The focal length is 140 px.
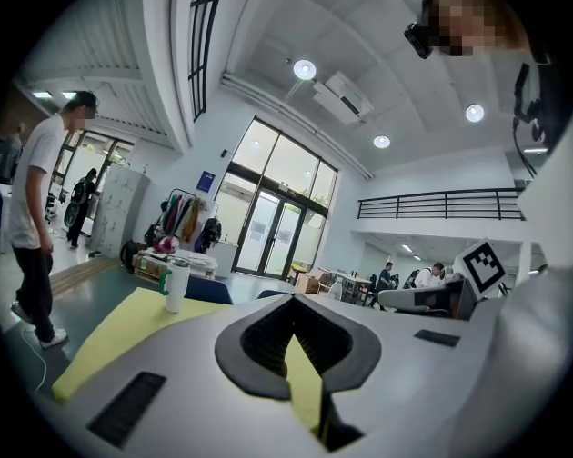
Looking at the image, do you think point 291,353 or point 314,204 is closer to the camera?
point 291,353

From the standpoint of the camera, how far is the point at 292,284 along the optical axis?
12.204ft

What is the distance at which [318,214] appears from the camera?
452.0 cm

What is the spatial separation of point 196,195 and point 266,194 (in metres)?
1.795

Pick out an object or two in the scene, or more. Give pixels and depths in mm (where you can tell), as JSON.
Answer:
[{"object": "white tumbler", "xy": [176, 284], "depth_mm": 448}, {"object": "table", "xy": [107, 337]}]

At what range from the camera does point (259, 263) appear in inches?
143.93

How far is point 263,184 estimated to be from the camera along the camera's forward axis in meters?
3.636

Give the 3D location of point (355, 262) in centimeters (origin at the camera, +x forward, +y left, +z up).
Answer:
(488.8, -264.5, -129.0)

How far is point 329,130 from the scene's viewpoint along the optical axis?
12.702ft

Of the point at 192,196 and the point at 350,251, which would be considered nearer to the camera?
the point at 192,196

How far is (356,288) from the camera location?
3058 mm

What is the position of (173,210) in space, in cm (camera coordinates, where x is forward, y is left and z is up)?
(214.8, 211.5, 34.5)

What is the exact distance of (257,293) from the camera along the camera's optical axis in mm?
2601

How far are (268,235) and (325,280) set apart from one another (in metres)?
1.949

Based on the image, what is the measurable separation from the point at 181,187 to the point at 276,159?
2651mm

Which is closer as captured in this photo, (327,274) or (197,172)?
(197,172)

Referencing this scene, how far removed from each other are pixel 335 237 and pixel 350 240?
816mm

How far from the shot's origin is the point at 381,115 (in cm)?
297.6
